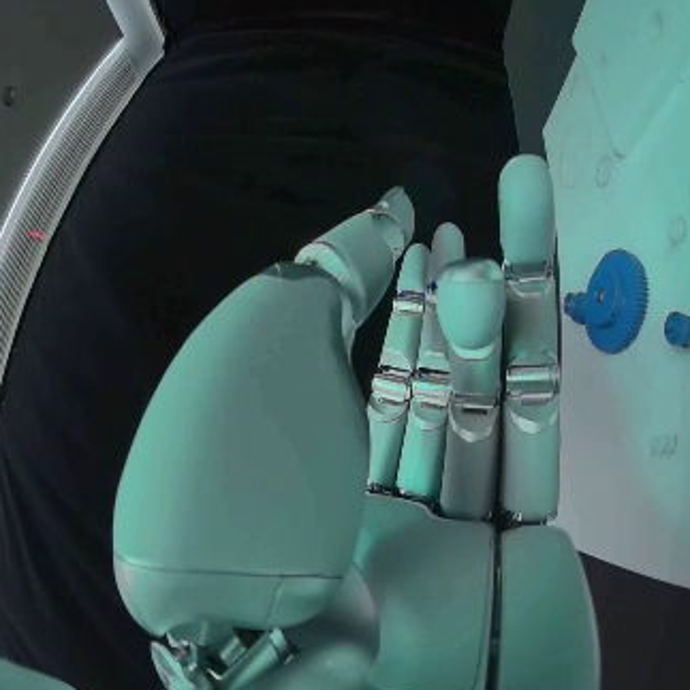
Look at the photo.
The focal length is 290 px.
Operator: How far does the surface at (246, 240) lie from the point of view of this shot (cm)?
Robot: around 73.0 cm
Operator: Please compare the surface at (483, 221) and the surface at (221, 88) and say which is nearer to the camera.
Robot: the surface at (483, 221)
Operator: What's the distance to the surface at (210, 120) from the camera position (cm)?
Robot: around 90.1 cm
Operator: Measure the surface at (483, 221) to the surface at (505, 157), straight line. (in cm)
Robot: around 22.5 cm
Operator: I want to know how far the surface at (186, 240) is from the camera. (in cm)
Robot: around 75.9 cm
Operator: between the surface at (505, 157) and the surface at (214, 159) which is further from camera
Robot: the surface at (214, 159)
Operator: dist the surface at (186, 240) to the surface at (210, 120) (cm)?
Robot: around 46.4 cm
